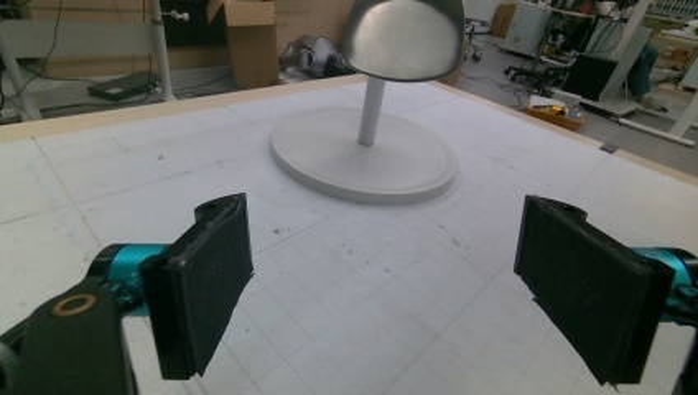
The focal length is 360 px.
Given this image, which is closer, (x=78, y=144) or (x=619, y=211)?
(x=78, y=144)

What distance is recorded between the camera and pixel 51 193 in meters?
0.282

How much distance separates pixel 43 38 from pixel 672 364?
7.308ft

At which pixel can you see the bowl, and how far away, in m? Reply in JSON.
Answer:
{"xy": [404, 38], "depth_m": 0.317}

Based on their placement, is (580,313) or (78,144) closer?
(580,313)

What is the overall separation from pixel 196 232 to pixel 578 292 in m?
0.083

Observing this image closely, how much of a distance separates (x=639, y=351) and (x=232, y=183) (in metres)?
0.310

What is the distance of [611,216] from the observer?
37.0cm

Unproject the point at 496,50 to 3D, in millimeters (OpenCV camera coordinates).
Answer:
(2059, -2068, 4979)

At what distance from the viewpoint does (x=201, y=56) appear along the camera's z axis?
2.536 m

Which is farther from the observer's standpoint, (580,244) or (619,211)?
(619,211)

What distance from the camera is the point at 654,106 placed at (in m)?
3.508

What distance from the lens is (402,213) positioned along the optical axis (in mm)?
324

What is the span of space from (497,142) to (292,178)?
1.008 feet

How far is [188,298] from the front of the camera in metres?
0.067

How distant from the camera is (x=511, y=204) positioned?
36.3cm

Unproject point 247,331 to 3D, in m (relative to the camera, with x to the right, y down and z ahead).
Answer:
(-0.058, 0.077, 0.205)

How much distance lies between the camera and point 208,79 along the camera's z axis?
2.436m
